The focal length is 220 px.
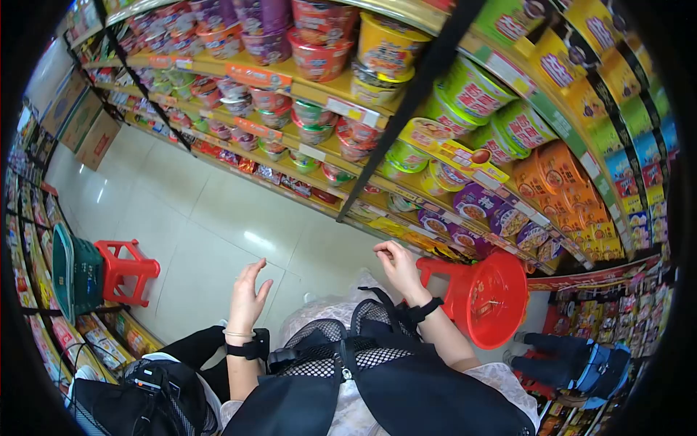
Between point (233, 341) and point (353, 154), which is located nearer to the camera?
point (233, 341)

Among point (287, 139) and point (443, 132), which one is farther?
point (287, 139)

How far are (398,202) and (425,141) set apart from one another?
1.296 ft

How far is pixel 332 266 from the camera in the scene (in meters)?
1.362

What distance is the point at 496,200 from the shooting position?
2.161ft

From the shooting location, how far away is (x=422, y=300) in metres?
0.391

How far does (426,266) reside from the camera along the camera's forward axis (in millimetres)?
1366

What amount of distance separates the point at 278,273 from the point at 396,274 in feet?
3.500

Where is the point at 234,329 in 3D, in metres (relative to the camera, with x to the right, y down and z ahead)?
(-0.206, 0.222, 0.332)

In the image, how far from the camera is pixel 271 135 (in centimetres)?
72.0

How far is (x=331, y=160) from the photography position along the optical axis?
2.439ft

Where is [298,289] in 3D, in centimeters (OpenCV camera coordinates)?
(-28.7, 48.9, 128.3)

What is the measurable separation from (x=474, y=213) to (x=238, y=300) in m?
0.785

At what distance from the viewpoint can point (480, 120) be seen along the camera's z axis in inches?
14.01

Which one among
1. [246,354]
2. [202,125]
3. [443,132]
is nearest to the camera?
[246,354]

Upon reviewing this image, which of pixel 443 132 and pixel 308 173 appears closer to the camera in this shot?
pixel 443 132

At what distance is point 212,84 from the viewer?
582mm

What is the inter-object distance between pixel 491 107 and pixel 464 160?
0.181 metres

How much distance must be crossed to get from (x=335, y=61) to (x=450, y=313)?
115.4 cm

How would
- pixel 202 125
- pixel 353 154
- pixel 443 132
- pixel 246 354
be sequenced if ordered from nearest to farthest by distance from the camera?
pixel 246 354 → pixel 443 132 → pixel 353 154 → pixel 202 125

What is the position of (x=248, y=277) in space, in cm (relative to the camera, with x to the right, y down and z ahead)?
(-18.6, 13.0, 38.6)

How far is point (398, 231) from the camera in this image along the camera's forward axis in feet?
4.086

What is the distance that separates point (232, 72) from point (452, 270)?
1345 millimetres
